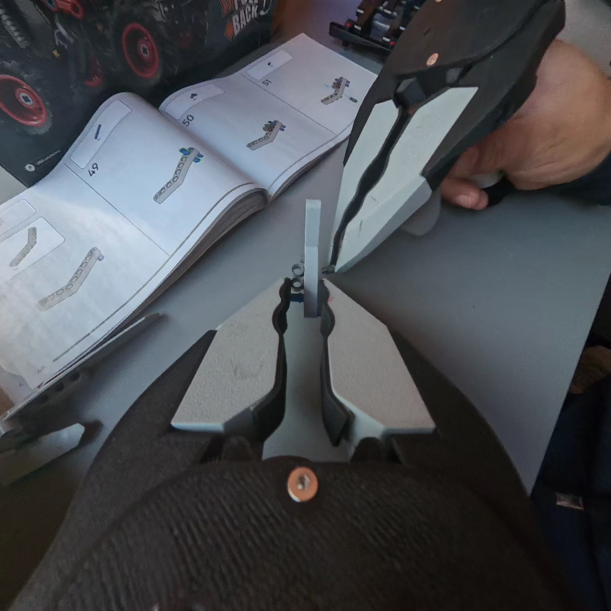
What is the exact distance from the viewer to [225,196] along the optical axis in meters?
0.159

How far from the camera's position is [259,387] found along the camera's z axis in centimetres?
7.3

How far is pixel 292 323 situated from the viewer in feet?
0.539

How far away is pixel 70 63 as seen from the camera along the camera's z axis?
0.518ft

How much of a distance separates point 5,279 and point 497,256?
1.087 ft

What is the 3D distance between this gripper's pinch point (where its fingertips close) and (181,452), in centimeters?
10.9

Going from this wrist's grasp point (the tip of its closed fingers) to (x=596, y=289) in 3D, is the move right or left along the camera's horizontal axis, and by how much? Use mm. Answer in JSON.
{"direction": "right", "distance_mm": 220}

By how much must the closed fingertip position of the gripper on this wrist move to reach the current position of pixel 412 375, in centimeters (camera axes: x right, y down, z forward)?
(3.3, 3.6, -7.5)

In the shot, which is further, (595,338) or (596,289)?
(595,338)

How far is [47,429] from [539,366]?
0.954 ft

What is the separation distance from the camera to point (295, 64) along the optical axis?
10.04 inches

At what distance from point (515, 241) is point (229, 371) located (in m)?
0.239

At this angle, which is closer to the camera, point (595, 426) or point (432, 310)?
point (432, 310)

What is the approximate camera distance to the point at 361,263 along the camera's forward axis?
7.26 inches

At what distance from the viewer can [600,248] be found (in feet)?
0.684

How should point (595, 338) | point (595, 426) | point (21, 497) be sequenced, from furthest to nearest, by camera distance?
point (595, 338), point (595, 426), point (21, 497)

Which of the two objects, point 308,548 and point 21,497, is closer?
point 308,548

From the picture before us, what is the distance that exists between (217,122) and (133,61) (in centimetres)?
6.3

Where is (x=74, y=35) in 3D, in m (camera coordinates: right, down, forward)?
(-0.137, -0.160, 0.152)

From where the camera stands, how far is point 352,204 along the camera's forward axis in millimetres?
150

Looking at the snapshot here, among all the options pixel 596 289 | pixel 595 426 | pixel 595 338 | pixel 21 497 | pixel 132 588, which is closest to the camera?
pixel 132 588

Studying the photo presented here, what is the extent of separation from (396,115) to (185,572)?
191 millimetres

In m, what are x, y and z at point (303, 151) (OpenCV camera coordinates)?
(-0.002, -0.125, 0.208)

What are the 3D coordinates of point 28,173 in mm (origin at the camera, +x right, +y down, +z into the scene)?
(-186, -89, 172)

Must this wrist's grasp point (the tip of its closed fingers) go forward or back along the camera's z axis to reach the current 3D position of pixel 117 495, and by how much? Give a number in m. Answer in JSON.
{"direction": "back", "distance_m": 0.101}

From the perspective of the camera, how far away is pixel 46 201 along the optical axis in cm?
17.4

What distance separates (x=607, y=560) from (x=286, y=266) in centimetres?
29.2
